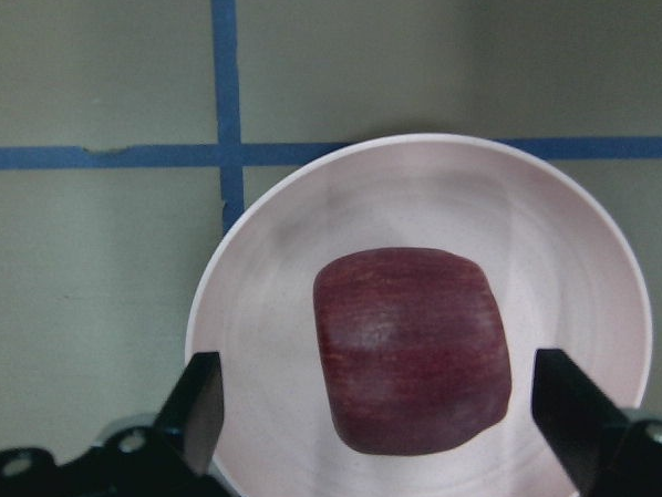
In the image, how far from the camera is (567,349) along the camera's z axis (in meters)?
0.24

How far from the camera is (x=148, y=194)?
0.751ft

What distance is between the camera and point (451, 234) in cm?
23.0

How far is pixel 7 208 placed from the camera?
229 mm

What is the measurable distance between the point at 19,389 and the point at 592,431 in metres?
0.25

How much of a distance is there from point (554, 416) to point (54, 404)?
0.752 feet

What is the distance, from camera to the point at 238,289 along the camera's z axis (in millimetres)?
226

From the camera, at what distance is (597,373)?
237mm

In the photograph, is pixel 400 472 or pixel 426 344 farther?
pixel 400 472

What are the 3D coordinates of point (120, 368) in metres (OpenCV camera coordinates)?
(-0.101, 0.057, 0.249)

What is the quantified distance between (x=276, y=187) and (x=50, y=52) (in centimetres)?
11.1

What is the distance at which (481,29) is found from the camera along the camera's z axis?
214 mm

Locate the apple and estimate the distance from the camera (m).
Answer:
(410, 365), 0.162 m

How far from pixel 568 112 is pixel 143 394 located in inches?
9.27

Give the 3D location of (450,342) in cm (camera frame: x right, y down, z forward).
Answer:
(3.7, 3.0, 16.3)

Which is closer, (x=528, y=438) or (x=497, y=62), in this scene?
(x=497, y=62)

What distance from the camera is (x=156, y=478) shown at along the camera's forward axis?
90mm
